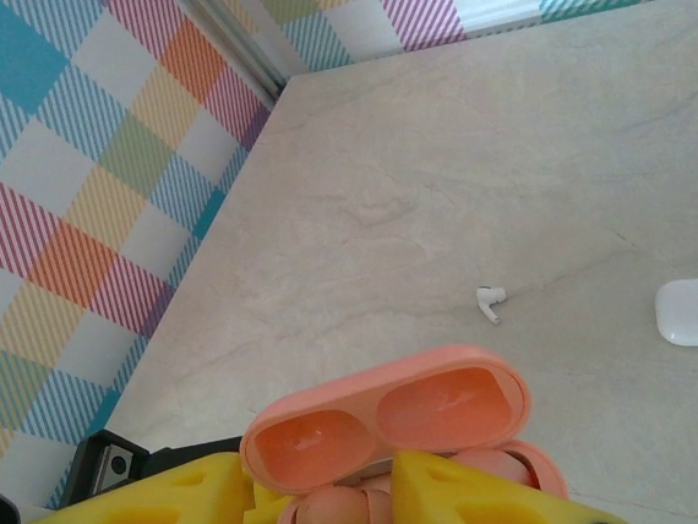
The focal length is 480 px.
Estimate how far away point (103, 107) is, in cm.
62.8
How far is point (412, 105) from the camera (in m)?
0.571
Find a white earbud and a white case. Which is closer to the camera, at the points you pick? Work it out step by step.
White earbud: at (490, 299), depth ≈ 39.5 cm
White case: at (682, 314), depth ≈ 30.5 cm
Depths: 30.5 < 39.5
Closer to the camera: white case
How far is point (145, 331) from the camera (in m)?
0.718
